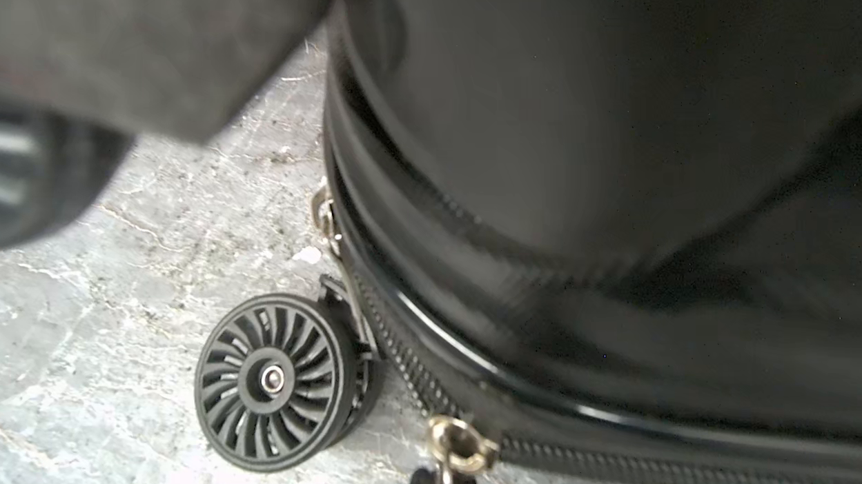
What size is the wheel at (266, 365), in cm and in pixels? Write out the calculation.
Actual size ≈ 5.7 cm
Edge pixels: (232, 311), (319, 450)
Apparent size = sqrt((319 - 232)^2 + (450 - 311)^2) = 164 px
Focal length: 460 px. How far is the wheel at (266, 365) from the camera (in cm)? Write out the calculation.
Distance = focal length * actual size / apparent size = 460 * 5.7 / 164 = 16.0 cm
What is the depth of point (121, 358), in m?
0.197
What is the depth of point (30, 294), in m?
0.211
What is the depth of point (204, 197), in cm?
23.2
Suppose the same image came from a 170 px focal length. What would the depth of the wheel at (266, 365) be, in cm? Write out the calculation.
Distance = focal length * actual size / apparent size = 170 * 5.7 / 164 = 5.9 cm
